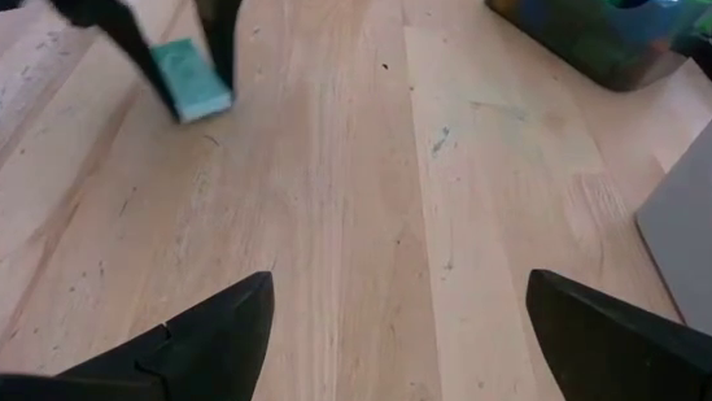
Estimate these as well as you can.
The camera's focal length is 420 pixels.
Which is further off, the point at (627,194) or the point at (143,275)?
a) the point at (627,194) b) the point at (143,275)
a
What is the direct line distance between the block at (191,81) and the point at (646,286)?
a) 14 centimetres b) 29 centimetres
b
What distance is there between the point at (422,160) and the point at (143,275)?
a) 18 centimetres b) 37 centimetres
a
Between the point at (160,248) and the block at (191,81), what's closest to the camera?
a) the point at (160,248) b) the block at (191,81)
a
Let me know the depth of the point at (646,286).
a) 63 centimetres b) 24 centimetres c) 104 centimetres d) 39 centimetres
b
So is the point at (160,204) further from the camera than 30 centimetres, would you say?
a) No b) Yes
a
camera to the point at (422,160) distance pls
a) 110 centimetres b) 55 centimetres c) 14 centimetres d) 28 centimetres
d
